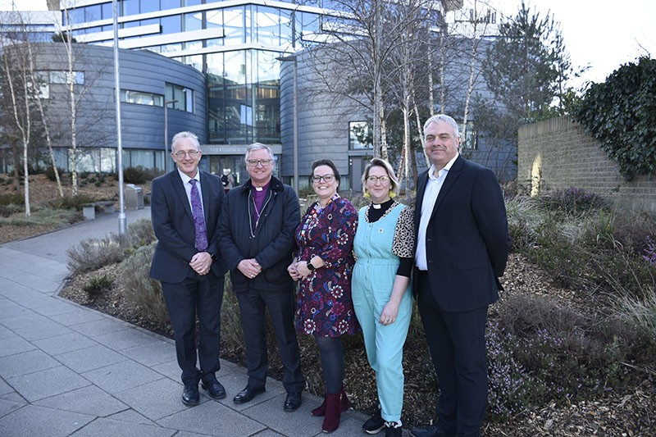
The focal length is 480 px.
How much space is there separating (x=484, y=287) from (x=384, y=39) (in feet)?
25.3

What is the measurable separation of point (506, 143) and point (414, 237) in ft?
93.2

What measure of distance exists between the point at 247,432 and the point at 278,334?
0.80 m

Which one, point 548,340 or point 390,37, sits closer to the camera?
point 548,340

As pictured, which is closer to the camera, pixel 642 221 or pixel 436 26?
pixel 642 221

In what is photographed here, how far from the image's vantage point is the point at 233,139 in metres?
46.6

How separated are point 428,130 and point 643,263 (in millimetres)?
3481

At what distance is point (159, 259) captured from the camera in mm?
4133

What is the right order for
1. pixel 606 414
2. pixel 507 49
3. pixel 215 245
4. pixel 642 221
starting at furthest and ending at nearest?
pixel 507 49, pixel 642 221, pixel 215 245, pixel 606 414

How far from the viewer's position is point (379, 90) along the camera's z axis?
374 inches

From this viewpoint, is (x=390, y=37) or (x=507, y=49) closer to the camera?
(x=390, y=37)

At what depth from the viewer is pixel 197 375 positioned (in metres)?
4.17

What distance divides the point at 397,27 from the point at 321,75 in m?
2.61

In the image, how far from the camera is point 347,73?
14.4 metres

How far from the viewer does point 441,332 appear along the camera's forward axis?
3.24 metres

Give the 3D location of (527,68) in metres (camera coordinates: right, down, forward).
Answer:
(10.83, -8.14, 25.86)

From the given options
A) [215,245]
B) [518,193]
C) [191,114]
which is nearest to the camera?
[215,245]

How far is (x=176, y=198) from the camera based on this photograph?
13.4 ft

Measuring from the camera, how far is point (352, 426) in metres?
3.51

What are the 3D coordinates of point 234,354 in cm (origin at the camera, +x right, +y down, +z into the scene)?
(-99, 145, 507)

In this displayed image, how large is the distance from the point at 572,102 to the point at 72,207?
70.4 feet

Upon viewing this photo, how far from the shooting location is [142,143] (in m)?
40.3

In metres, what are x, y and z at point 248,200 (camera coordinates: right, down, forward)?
(-0.68, -0.15, 4.03)
